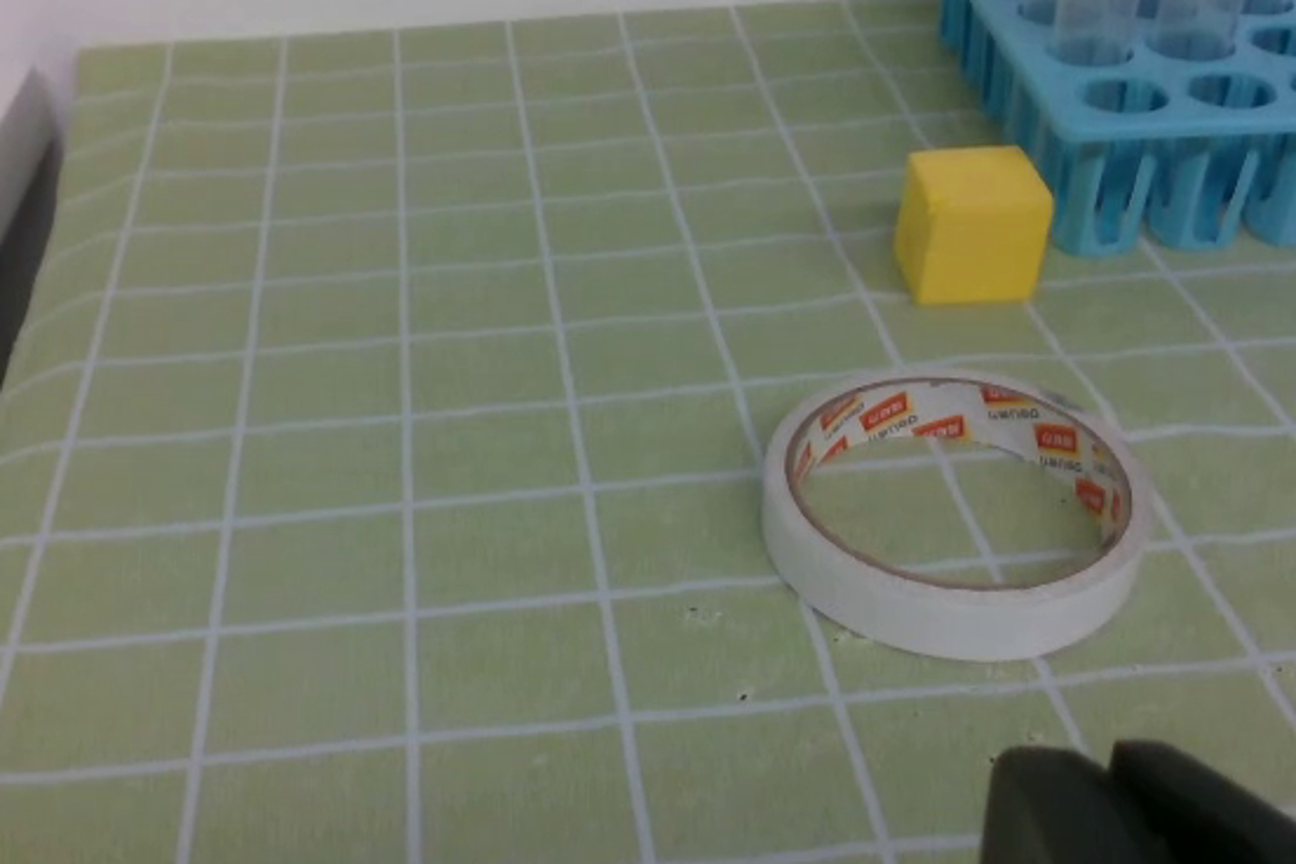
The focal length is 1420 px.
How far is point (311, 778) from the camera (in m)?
0.325
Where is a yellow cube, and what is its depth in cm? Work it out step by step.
Location: (975, 212)
Endpoints: (896, 228), (1051, 221)
Size in pixels = √((1051 − 896)² + (228 − 221)²) = 155 px
Real size ≈ 4.9 cm
Depth = focal length × real size ÷ size in pixels = 1420 × 4.9 ÷ 155 = 44.9 cm
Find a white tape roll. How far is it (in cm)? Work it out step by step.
Location: (907, 611)
Endpoints: (764, 515), (1149, 515)
Size in pixels = 1149 − 764 = 385 px
Real size ≈ 9.4 cm
Depth = focal length × real size ÷ size in pixels = 1420 × 9.4 ÷ 385 = 34.7 cm
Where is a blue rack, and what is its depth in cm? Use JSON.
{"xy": [1158, 142], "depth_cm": 45.7}
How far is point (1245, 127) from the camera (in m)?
0.443
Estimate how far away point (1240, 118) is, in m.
0.444
